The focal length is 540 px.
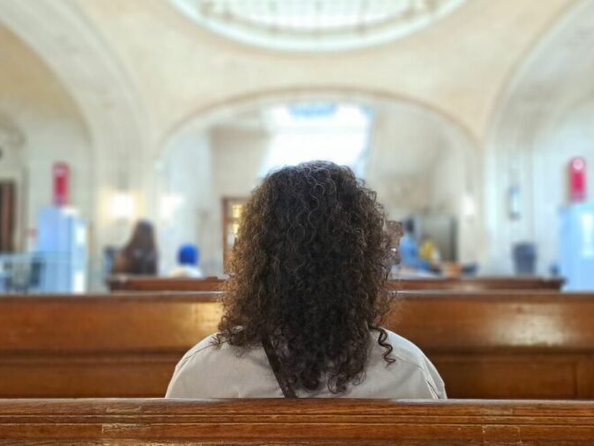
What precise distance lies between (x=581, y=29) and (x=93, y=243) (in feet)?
28.7

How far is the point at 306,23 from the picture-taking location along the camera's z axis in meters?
9.36

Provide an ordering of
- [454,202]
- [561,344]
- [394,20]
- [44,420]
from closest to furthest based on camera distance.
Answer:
[44,420], [561,344], [394,20], [454,202]

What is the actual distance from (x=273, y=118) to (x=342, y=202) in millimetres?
15229

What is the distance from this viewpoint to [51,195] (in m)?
10.9

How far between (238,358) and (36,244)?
10664 mm

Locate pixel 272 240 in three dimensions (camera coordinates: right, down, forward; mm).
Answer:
(-48, 33, 1034)

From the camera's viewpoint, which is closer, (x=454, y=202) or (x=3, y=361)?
(x=3, y=361)

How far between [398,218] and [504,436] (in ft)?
49.9

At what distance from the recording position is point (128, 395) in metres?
1.82

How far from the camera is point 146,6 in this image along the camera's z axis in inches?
324

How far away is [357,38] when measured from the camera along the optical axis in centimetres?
929

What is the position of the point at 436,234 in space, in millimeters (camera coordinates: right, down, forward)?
(3431, 274, 13431)

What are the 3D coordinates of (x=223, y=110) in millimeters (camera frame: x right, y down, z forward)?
(-1354, -2088, 10051)

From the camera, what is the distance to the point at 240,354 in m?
1.02

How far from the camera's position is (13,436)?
753 millimetres

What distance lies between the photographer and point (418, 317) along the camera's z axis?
181cm

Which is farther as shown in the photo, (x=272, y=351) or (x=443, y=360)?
(x=443, y=360)

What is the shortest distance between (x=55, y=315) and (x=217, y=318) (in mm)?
550

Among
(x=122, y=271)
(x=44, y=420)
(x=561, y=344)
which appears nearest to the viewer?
(x=44, y=420)

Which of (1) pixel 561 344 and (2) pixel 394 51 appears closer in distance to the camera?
(1) pixel 561 344

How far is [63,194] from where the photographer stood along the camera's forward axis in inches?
403

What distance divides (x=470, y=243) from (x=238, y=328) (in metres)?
10.5
